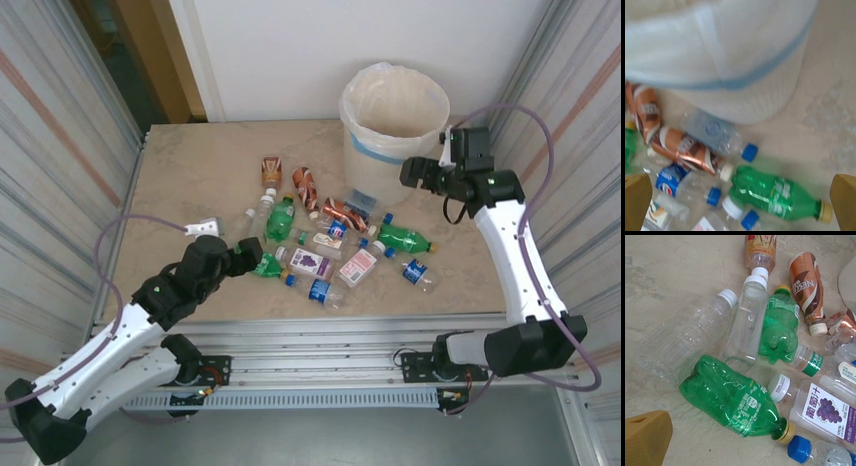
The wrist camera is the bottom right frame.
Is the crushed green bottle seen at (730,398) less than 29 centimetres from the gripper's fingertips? yes
